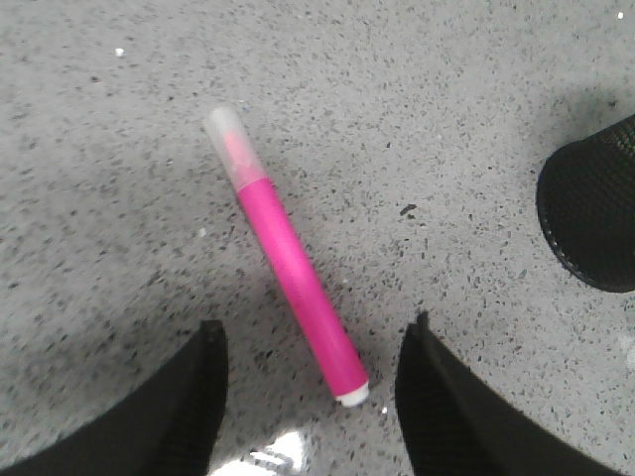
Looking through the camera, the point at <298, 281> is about 19.5 cm away.
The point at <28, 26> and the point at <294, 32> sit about 11.4 cm from each other.
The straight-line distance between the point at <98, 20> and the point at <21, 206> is 8.6 cm.
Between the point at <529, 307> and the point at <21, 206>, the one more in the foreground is the point at <21, 206>.
